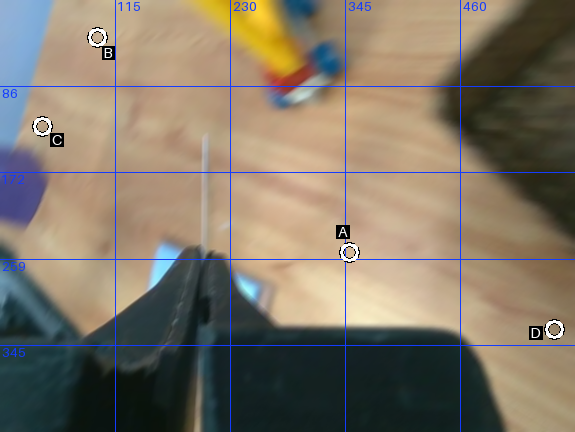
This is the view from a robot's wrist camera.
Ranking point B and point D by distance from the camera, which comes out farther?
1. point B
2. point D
1.
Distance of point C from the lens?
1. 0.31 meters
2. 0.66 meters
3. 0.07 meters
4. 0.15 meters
2.
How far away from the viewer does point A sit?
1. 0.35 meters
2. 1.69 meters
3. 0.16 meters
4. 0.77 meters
1.
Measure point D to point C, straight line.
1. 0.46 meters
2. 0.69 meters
2.
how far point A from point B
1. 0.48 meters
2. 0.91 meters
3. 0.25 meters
1.
